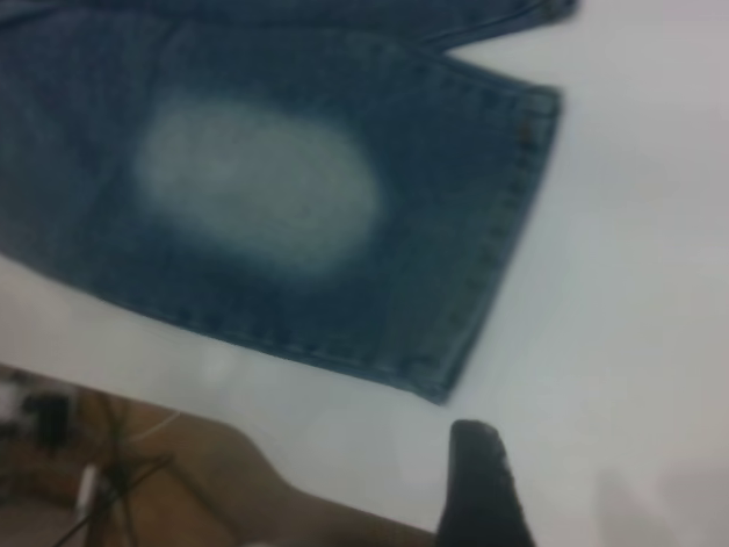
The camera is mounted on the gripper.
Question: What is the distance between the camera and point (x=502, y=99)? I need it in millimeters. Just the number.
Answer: 423

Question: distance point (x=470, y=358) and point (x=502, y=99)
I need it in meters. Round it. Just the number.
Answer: 0.16

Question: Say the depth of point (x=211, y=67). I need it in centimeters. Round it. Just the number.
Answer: 49

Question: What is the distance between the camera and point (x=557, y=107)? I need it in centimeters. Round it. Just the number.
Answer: 41

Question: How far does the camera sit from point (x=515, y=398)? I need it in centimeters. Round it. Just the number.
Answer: 38

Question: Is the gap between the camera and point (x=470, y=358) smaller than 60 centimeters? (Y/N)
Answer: Y

